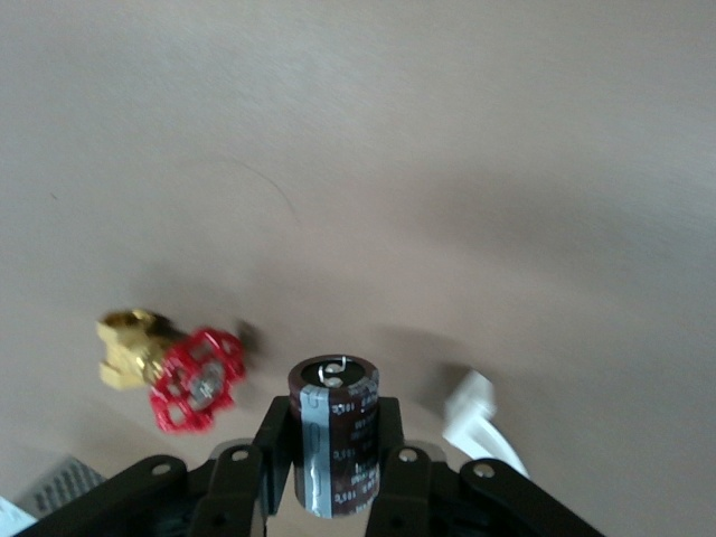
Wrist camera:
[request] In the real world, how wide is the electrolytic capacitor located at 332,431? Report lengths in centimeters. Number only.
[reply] 2.4
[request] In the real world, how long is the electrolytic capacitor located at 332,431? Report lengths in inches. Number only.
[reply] 2.0
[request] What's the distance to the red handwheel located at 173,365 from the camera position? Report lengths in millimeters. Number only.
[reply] 184
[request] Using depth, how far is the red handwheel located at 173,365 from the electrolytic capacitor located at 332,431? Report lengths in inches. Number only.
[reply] 3.5
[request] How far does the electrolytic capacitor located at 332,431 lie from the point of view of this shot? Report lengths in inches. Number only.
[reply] 5.1
